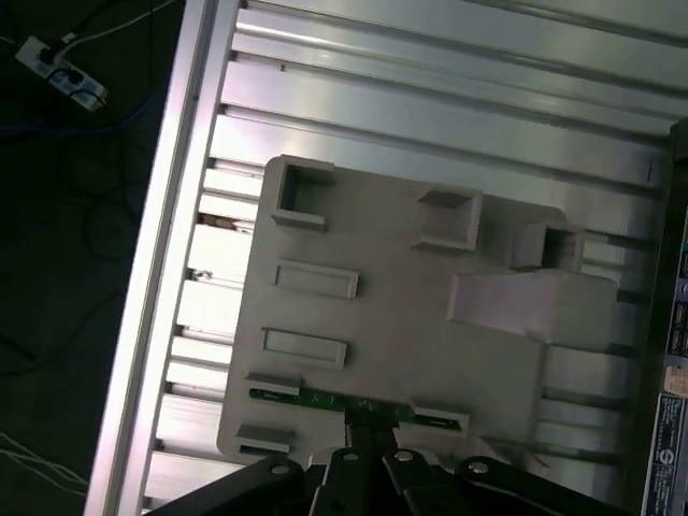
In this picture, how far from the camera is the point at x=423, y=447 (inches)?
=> Around 11.5 in.
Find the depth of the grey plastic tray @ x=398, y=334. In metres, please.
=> 0.294 m from the camera.
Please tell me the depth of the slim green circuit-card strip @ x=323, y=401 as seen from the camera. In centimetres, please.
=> It's roughly 27.8 cm from the lens.
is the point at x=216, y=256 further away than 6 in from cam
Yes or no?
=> yes
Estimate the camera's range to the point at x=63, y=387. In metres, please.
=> Approximately 1.086 m.
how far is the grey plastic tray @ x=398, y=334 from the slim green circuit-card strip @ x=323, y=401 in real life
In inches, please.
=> My estimate is 2.7 in.
